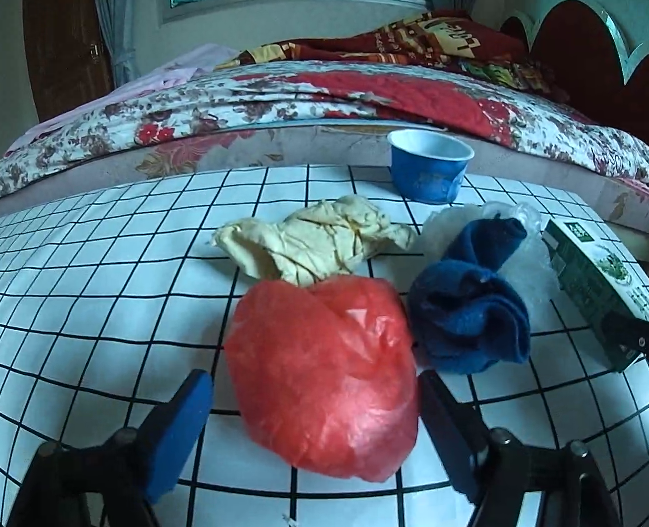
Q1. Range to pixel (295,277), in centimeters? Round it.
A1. Somewhere near 16 cm.

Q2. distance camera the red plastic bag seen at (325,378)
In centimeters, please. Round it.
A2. Around 9 cm.

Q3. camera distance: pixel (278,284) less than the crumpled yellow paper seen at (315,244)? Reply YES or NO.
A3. YES

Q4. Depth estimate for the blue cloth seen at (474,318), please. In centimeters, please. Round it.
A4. Its depth is about 11 cm.

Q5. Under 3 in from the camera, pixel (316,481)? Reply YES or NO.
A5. NO

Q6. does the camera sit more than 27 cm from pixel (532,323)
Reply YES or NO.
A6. NO

